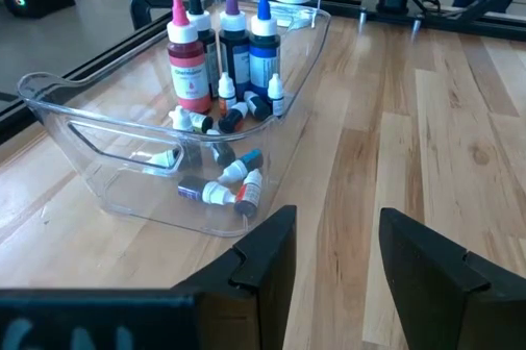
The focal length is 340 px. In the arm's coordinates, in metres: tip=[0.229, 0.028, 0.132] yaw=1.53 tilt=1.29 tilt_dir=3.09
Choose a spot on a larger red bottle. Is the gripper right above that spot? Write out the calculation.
Larger red bottle: at (184, 53)
Spot straight below the gripper: below the picture
Offset right in the picture ≈ -0.138 m
Offset up in the picture ≈ 0.257 m
Picture right, in the arm's axes = (cos(yaw), sin(yaw)) = (cos(1.53), sin(1.53)) = (0.041, 0.999)
Picture up, in the arm's axes = (-sin(yaw), cos(yaw)) = (-0.999, 0.041)
Move = offset right × picture right + offset up × picture up = -0.138 × (0.041, 0.999) + 0.257 × (-0.999, 0.041) = (-0.262, -0.127) m
New position = tip + move = (0.229, 0.028) + (-0.262, -0.127) = (-0.033, -0.099) m
Length of the move = √((-0.262)² + (-0.127)²) = 0.291 m
Lined up (within 0.02 m)? 0.291 ≥ 0.02, so no
